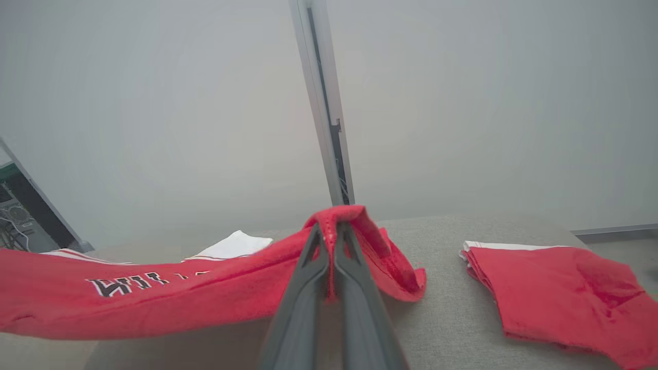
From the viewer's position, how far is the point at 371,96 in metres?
0.611

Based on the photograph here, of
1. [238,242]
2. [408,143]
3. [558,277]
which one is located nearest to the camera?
[558,277]

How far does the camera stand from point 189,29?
21.98 inches

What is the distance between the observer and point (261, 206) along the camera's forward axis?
783mm

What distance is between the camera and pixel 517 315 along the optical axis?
0.234 meters

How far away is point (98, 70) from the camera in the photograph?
0.605m

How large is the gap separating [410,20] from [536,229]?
460 mm

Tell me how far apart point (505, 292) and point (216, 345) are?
1.077 feet

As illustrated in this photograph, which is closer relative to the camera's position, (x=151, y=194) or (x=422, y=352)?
(x=422, y=352)

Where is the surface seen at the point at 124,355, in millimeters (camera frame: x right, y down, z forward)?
(-261, 218, 311)

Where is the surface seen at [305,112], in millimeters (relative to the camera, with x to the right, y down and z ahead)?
(-58, -181, 641)

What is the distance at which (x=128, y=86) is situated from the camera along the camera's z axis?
2.048 ft

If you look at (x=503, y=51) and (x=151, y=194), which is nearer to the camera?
(x=503, y=51)

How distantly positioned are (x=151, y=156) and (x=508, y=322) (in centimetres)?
86.0

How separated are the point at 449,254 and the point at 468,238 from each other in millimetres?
52

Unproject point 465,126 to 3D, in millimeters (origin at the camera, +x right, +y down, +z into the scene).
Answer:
(332, -141, 614)

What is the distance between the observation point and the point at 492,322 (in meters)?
0.270

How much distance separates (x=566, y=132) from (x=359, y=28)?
1.782 ft

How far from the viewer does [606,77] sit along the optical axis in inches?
20.32

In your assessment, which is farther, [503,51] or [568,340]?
[503,51]

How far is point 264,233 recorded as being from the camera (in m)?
0.531

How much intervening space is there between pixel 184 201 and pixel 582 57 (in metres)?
1.072

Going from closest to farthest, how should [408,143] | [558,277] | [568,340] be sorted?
[568,340] → [558,277] → [408,143]
